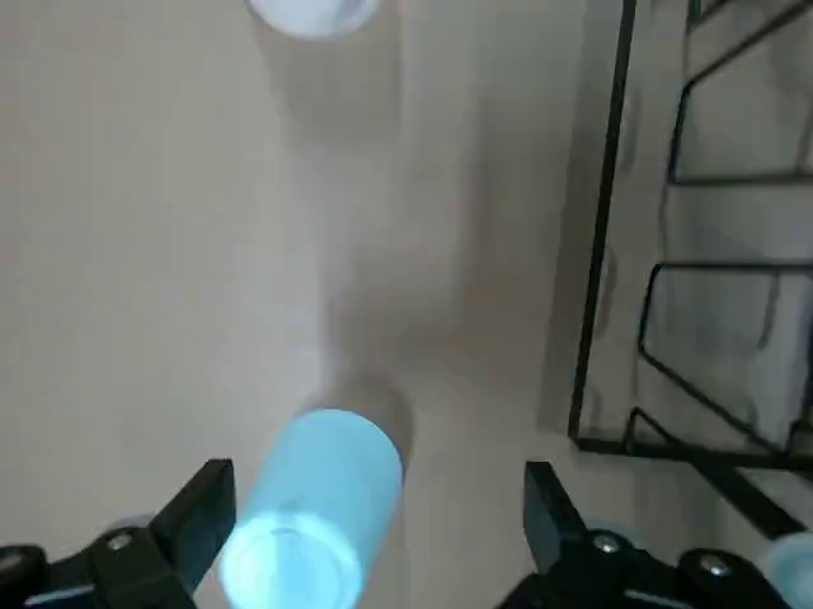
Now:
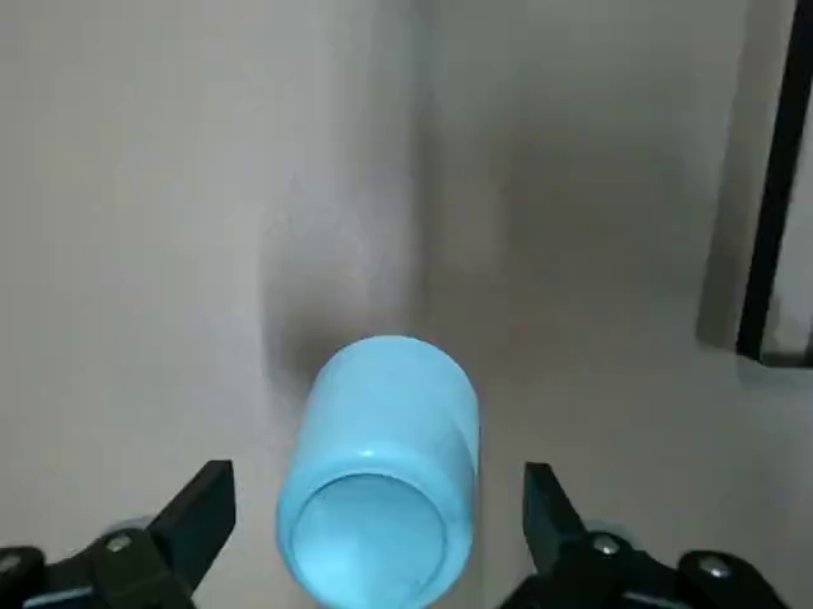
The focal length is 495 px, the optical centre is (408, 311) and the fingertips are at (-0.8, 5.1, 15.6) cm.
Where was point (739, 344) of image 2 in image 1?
[569, 431]
